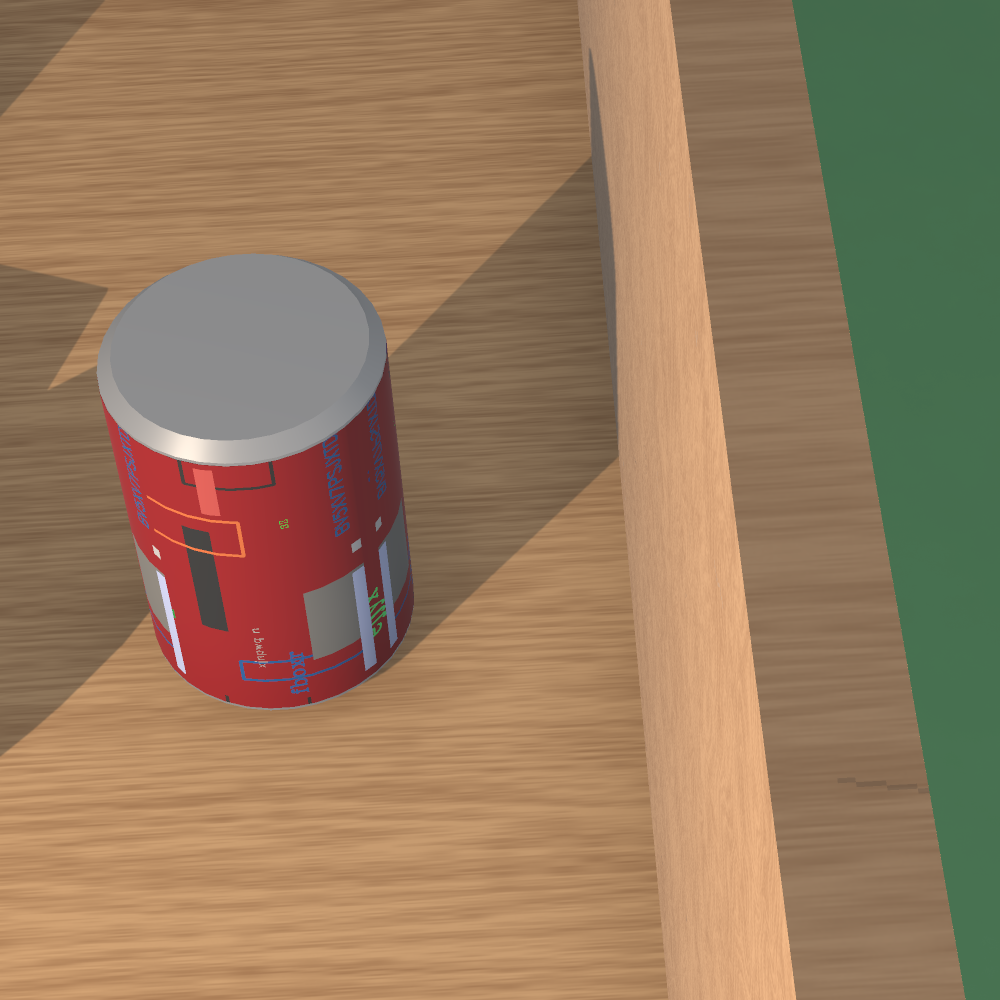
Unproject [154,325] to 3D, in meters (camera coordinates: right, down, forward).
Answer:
(-0.088, -0.045, 0.688)

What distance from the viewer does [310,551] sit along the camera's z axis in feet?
2.269

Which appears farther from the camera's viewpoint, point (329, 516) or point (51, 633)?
point (51, 633)

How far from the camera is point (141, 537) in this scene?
70.7cm

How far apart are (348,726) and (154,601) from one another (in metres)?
0.063

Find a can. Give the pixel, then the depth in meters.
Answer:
(261, 477), 0.666 meters

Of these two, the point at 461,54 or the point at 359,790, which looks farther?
the point at 461,54

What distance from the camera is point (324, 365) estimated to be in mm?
676

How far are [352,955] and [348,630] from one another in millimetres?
88

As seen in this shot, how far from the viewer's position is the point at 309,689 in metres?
0.733

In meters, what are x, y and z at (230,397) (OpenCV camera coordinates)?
(-0.067, -0.026, 0.670)

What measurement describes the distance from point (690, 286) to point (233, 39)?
0.529 meters

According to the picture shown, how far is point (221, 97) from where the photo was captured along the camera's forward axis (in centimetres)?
91.4

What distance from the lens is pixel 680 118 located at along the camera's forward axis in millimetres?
435

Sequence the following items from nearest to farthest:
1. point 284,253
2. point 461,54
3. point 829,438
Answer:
point 829,438, point 284,253, point 461,54

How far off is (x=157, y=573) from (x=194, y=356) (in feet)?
0.217

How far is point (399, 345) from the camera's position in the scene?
833 mm

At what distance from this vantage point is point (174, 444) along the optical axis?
66.3 cm
